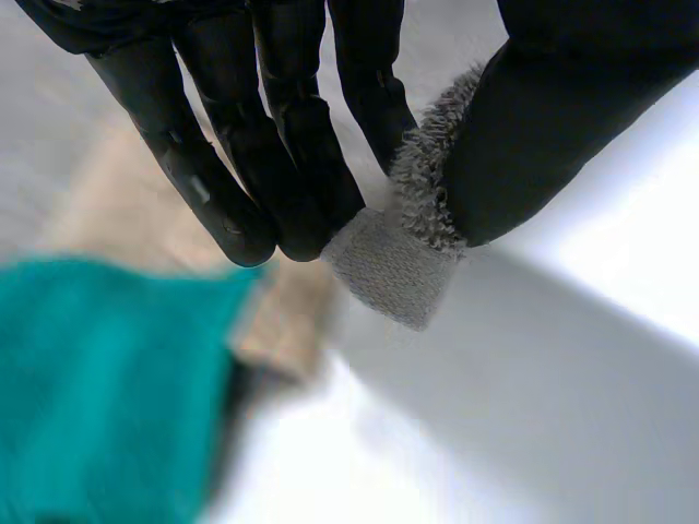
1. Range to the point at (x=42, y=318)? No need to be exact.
Roughly 0.26m
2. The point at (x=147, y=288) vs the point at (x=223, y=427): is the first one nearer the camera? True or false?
False
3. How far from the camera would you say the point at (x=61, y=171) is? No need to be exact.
Roughly 0.57m
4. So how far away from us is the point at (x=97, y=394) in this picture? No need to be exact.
Roughly 0.23m
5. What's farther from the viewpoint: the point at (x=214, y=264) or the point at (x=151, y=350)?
The point at (x=214, y=264)
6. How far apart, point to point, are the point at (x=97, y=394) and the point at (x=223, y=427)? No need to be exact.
Roughly 0.07m
